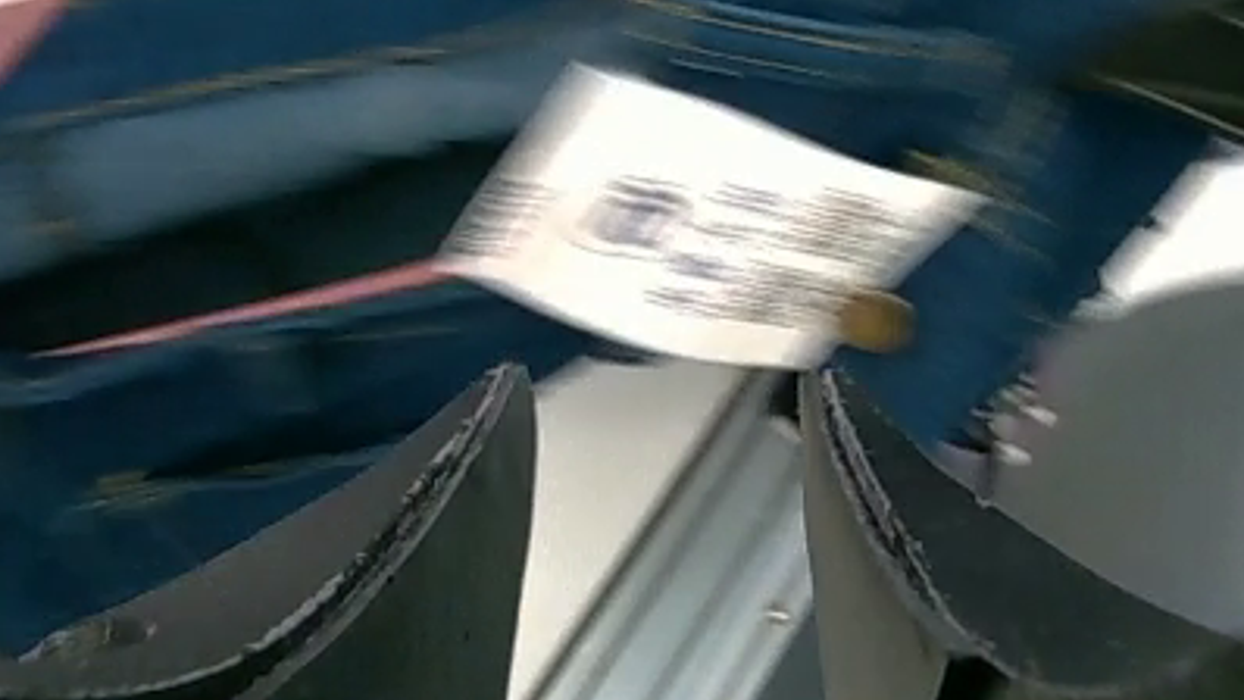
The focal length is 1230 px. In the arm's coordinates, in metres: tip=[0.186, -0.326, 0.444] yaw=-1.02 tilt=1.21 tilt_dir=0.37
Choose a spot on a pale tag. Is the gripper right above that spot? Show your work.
Pale tag: at (667, 223)
Where the gripper would land: (285, 543)
Offset right in the image ≈ 0.029 m
Offset up in the image ≈ 0.047 m
Image right, in the arm's axes = (cos(yaw), sin(yaw)) = (cos(-1.02), sin(-1.02)) = (0.523, -0.852)
Image up, in the arm's axes = (-sin(yaw), cos(yaw)) = (0.852, 0.523)
Move = offset right · image right + offset up · image up = 0.029 · (0.523, -0.852) + 0.047 · (0.852, 0.523) = (0.055, 0.000) m
Goal = tip + move = (0.186, -0.326) + (0.055, 0.000) = (0.241, -0.326) m
Length of the move = √(0.055² + 0.000²) = 0.055 m
Lined up (within 0.02 m)? 0.055 ≥ 0.02, so no
